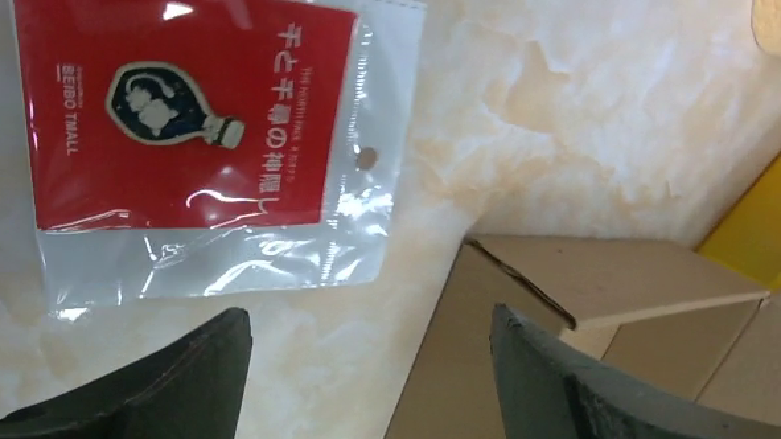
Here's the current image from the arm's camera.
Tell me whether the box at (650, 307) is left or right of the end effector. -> Right.
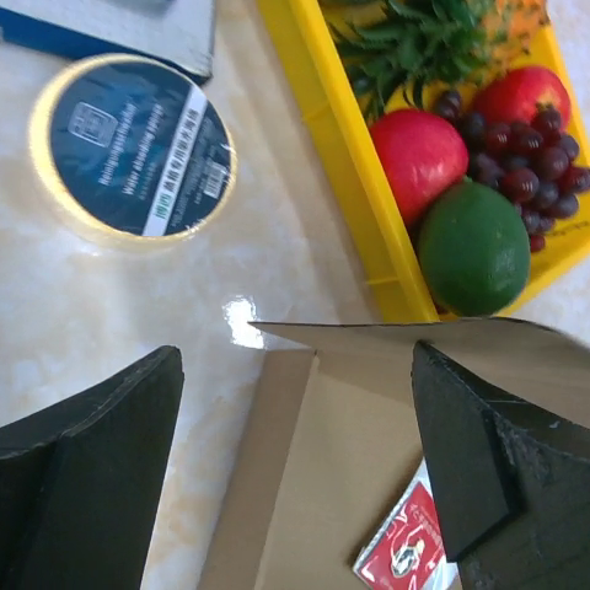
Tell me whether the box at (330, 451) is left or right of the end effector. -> Right.
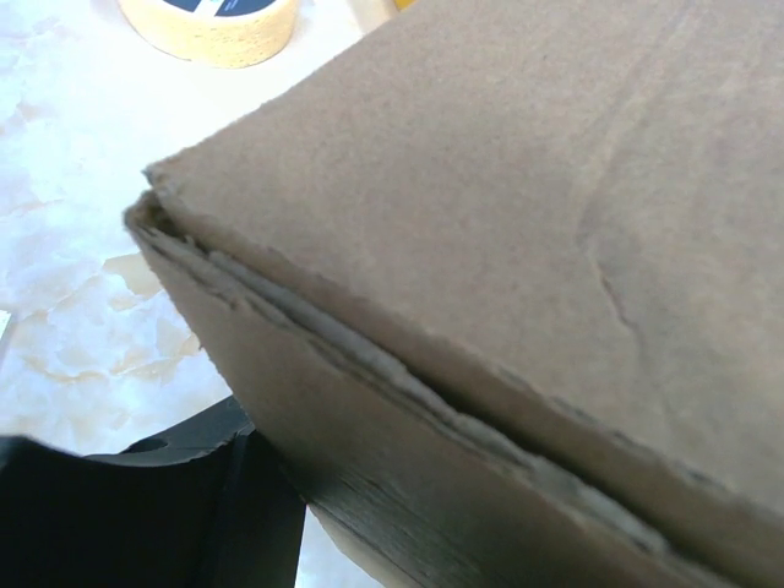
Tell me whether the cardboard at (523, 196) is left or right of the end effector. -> Right.
